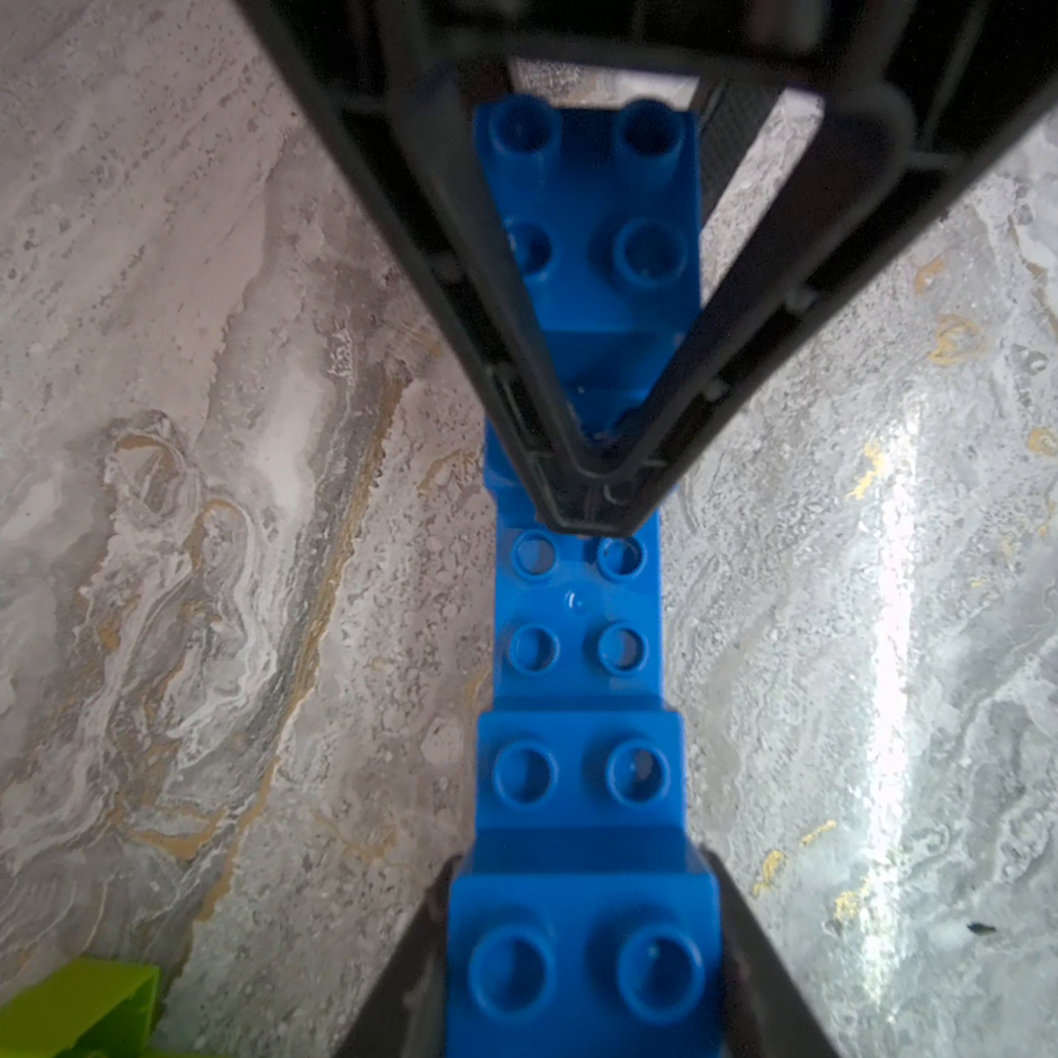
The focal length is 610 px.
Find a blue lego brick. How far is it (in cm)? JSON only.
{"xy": [581, 944], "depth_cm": 7.0}
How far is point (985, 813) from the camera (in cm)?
15.0
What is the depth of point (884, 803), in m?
0.15
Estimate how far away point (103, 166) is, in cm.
16.5
